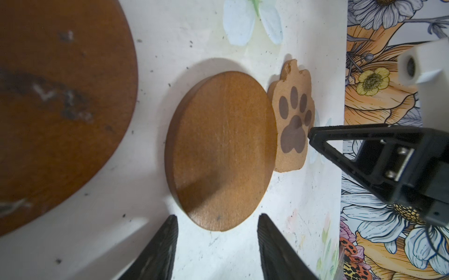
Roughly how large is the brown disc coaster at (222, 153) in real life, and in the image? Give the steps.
Actual size ≈ 10.2 cm
Edge pixels: (211, 230), (229, 71)
Apparent size = √((229 - 211)² + (230 - 71)²) = 160 px
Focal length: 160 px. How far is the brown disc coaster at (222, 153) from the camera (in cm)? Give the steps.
Depth = focal length × actual size / apparent size = 160 × 10.2 / 160 = 10.2 cm
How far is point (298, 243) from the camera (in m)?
0.246
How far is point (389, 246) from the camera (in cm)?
43.7
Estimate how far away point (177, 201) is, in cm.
9.2
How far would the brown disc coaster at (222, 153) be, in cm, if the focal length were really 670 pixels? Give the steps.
Depth = focal length × actual size / apparent size = 670 × 10.2 / 160 = 42.7 cm
